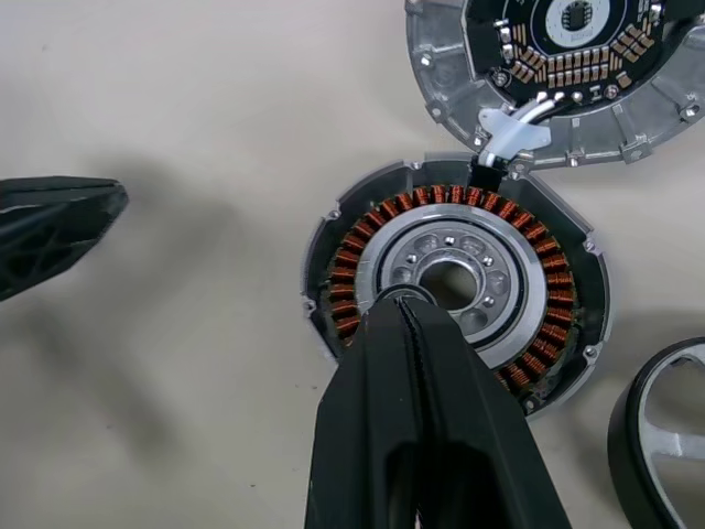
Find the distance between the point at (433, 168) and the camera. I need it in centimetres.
~15.0 cm.
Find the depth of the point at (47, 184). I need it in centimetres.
~14.2 cm.
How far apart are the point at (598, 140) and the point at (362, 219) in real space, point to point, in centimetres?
~7.8 cm.
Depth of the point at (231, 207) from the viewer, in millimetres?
~187 mm.
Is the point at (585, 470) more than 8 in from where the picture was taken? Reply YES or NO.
NO.
